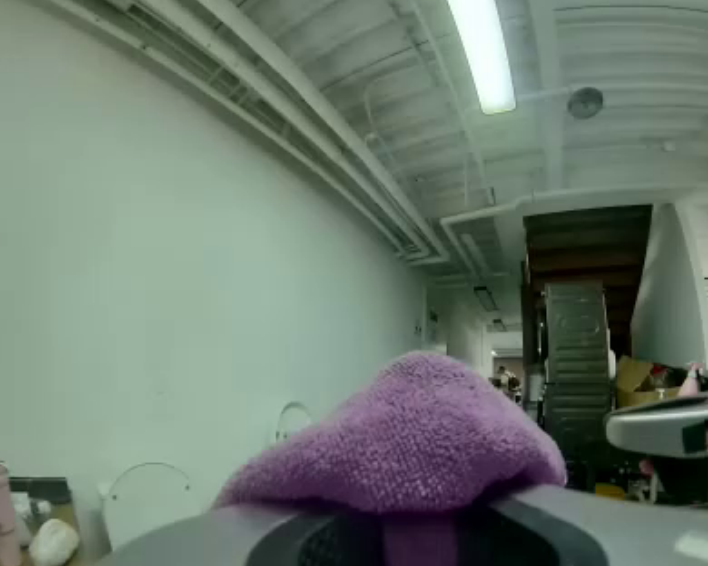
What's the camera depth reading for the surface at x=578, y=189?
1.6m
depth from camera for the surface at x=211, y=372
1.2m
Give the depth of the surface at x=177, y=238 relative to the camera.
1.2m
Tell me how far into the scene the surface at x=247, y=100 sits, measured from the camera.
1.5m
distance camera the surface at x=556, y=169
1.6m
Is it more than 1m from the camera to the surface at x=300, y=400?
yes
